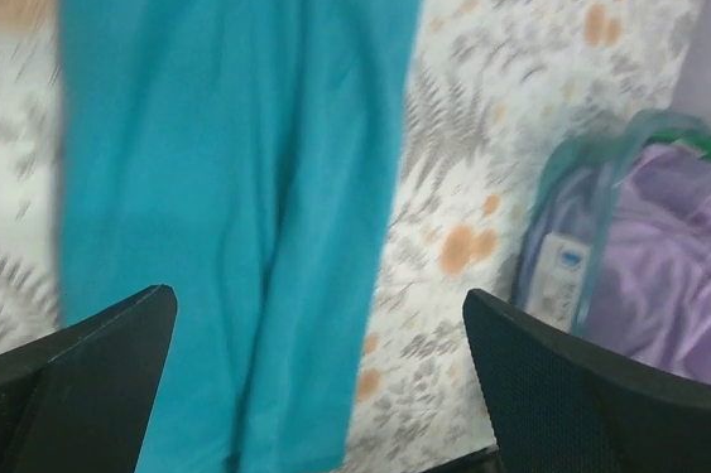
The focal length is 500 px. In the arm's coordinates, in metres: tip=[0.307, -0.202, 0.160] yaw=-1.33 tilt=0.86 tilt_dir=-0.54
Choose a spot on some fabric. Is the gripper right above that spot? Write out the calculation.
Fabric: at (662, 310)
Going straight down, the gripper lands at: (144, 208)
Error right in the picture ~ 0.372 m
Error up in the picture ~ -0.118 m
Picture right, in the arm's axes = (cos(yaw), sin(yaw)) = (cos(-1.33), sin(-1.33)) = (0.238, -0.971)
Picture up, in the arm's axes = (-sin(yaw), cos(yaw)) = (0.971, 0.238)
Move = error right * picture right + error up * picture up = 0.372 * (0.238, -0.971) + (-0.118) * (0.971, 0.238) = (-0.026, -0.389) m
Goal = tip + move = (0.307, -0.202) + (-0.026, -0.389) = (0.281, -0.591) m
Length of the move = sqrt((-0.026)**2 + (-0.389)**2) = 0.390 m
Lined up (within 0.02 m)? 0.390 >= 0.02, so no
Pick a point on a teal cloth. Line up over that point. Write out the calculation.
Teal cloth: at (235, 61)
Going straight down, the gripper lands at: (144, 208)
Error right in the picture ~ 0.056 m
Error up in the picture ~ 0.074 m
Picture right, in the arm's axes = (cos(yaw), sin(yaw)) = (cos(-1.33), sin(-1.33)) = (0.238, -0.971)
Picture up, in the arm's axes = (-sin(yaw), cos(yaw)) = (0.971, 0.238)
Move = error right * picture right + error up * picture up = 0.056 * (0.238, -0.971) + 0.074 * (0.971, 0.238) = (0.085, -0.037) m
Goal = tip + move = (0.307, -0.202) + (0.085, -0.037) = (0.392, -0.239) m
Length of the move = sqrt(0.085**2 + (-0.037)**2) = 0.093 m
Lined up to begin with (within 0.02 m)? 0.093 >= 0.02, so no
